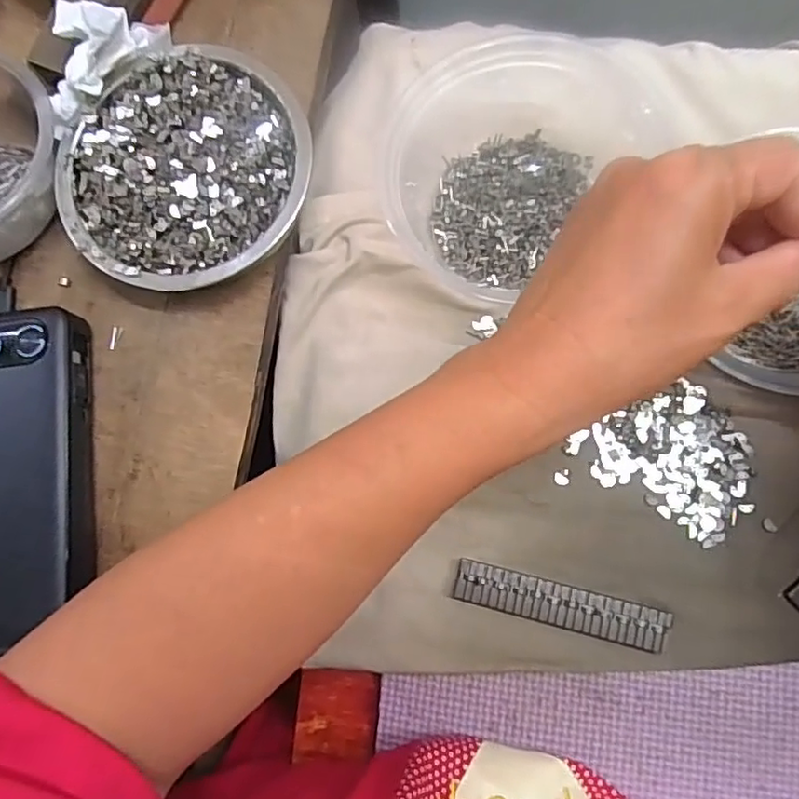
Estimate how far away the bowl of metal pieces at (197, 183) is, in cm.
30.3
